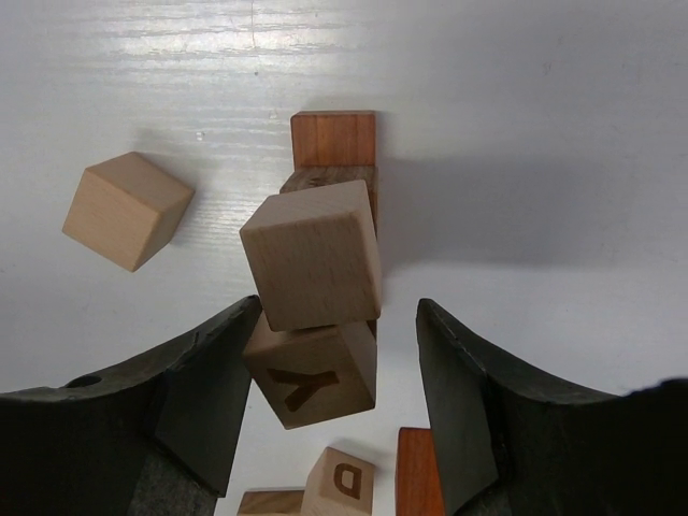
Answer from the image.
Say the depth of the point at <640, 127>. About 6.0 inches from the camera.
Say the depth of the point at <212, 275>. About 7.6 inches from the camera.
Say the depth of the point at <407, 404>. About 8.5 inches from the camera.
